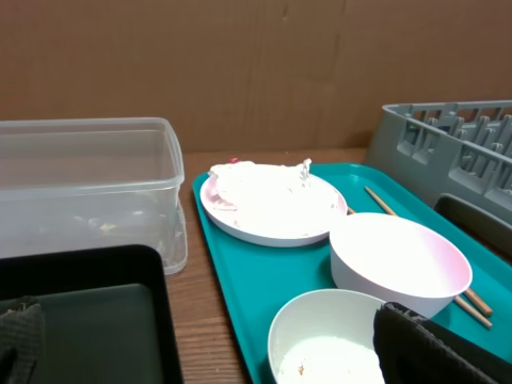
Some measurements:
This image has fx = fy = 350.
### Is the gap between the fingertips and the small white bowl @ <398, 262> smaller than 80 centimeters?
Yes

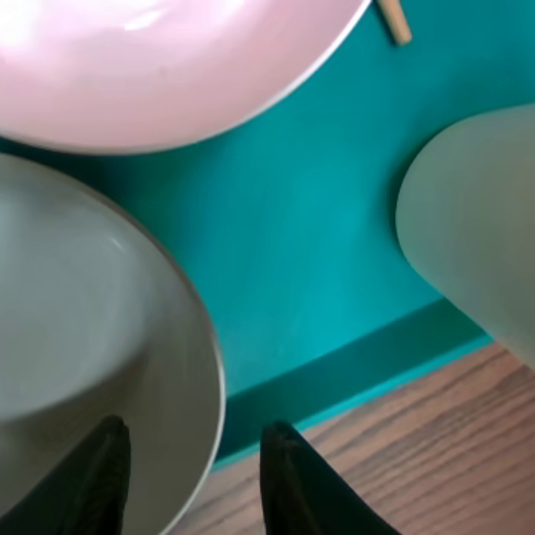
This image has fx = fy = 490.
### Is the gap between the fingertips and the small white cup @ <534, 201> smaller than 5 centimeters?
No

